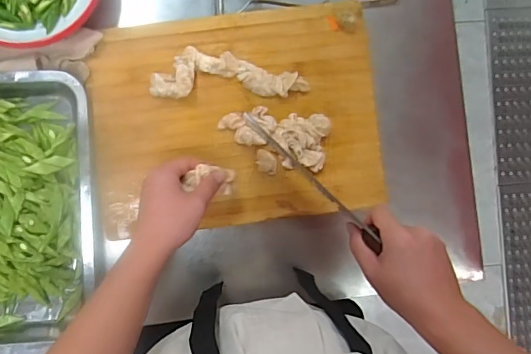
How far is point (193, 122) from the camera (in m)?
0.572
